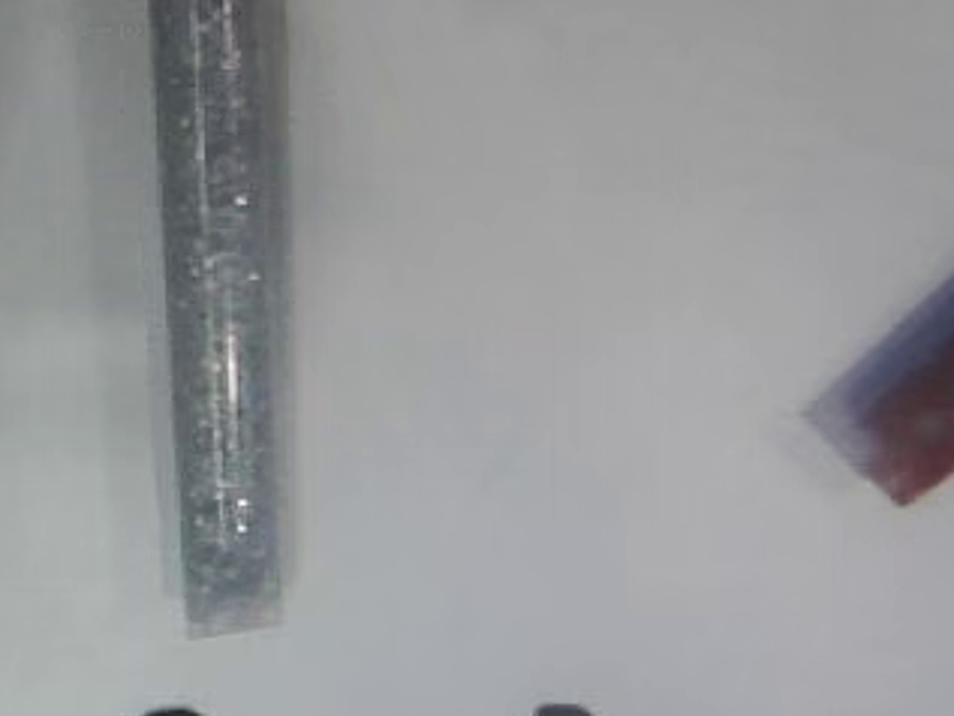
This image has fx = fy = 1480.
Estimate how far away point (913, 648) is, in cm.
22.2
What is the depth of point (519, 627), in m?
0.219
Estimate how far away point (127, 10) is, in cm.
19.2
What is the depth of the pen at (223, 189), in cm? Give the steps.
Actual span: about 1.3 cm
Opposite edges: (163, 193), (262, 188)
Span in the image = sqrt((262 - 163)^2 + (193 - 188)^2) = 99 px
Distance from the camera = focal length * actual span / span in the image = 1480 * 1.3 / 99 = 19.4 cm
